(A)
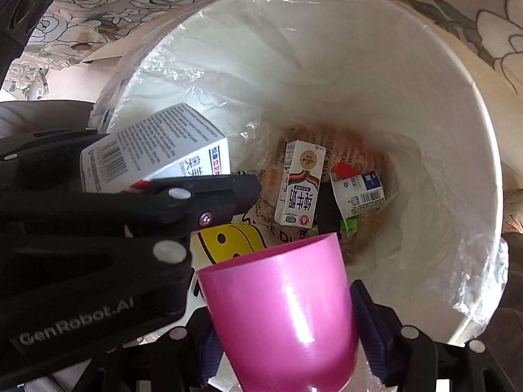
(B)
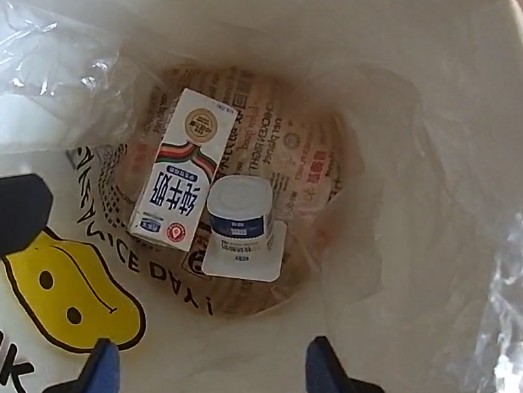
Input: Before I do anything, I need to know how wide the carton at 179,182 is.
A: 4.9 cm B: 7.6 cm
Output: A
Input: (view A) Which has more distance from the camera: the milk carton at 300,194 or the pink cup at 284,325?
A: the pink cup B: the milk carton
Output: B
